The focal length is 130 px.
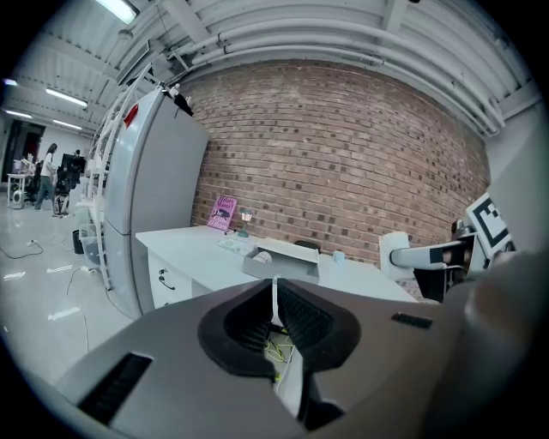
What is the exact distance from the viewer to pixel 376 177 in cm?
73.1

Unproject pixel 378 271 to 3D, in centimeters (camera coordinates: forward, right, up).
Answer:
(61.2, 62.1, -31.9)

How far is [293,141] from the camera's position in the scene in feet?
2.754

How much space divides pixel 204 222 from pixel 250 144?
729mm

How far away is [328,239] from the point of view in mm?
811

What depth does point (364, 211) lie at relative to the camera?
75.7 centimetres

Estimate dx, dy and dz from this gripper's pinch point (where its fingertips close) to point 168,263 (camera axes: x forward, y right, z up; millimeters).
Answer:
(227, -347, -95)

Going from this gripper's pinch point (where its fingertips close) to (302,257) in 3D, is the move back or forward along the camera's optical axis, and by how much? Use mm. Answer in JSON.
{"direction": "forward", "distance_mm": 343}

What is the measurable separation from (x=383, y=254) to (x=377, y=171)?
0.868m

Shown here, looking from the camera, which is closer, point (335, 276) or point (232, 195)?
point (335, 276)

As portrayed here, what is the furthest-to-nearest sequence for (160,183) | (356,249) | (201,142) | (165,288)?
(201,142)
(356,249)
(160,183)
(165,288)

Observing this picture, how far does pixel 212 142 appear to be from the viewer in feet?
3.205

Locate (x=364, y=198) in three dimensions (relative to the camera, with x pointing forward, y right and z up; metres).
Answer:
(0.754, 0.605, 0.128)

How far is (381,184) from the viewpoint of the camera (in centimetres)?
72.5

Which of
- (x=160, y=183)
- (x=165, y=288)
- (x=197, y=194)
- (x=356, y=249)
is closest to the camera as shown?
(x=165, y=288)

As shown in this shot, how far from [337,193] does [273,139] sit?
1.967ft

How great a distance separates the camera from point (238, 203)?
0.933m

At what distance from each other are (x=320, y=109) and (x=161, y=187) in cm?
123.8

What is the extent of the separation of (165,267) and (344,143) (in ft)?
4.045

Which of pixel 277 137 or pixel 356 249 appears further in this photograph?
pixel 277 137

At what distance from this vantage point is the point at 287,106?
0.839 metres

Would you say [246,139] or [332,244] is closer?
[332,244]

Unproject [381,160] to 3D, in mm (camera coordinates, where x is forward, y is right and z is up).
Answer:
(716, 758, 403)

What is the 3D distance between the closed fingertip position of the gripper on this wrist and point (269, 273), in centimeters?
28.6

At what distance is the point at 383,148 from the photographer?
2.321 ft

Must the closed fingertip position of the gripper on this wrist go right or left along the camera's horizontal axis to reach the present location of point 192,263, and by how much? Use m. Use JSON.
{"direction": "left", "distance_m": 0.277}

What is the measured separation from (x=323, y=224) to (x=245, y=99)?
1247 millimetres
